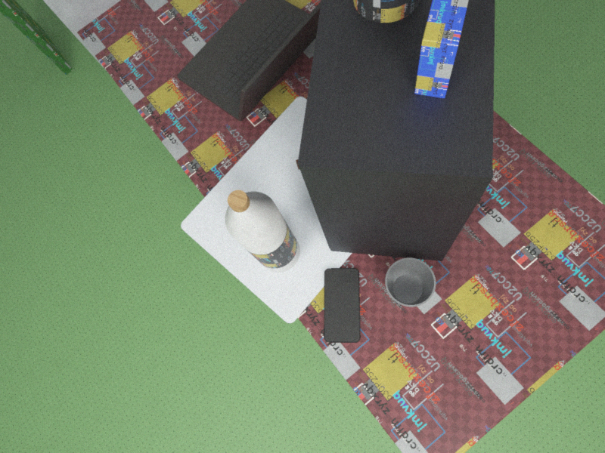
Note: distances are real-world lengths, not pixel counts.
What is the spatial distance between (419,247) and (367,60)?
1.217 ft

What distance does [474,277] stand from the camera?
0.882 meters

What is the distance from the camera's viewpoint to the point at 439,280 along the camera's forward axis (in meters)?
0.891

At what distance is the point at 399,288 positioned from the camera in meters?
0.894

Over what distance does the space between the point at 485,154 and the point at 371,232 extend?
284 millimetres

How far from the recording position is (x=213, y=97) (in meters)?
1.086

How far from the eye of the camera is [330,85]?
58.0 centimetres

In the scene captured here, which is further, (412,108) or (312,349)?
(312,349)

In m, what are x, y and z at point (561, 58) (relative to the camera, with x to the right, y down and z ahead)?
(1.057, -0.687, 1.860)

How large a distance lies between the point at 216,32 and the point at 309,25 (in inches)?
12.58

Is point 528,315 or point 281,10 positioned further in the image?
point 281,10

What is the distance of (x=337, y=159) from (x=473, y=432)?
0.574 m

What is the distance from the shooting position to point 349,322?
0.883 metres

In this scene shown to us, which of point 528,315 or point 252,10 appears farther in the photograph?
point 252,10

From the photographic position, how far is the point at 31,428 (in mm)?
1730

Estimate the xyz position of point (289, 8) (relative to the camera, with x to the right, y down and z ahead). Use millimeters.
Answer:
(-33, -541, 1131)

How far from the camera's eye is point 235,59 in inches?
43.62
